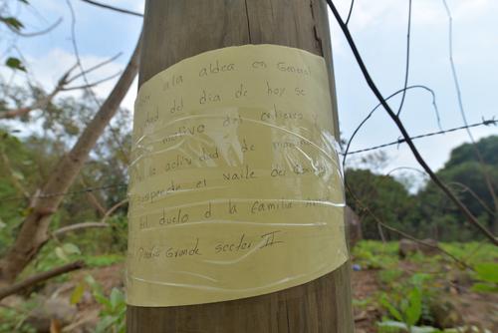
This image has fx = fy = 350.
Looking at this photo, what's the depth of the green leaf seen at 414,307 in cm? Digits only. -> 109.7
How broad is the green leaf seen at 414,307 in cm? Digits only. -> 4.5
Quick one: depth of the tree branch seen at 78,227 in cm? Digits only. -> 119.8
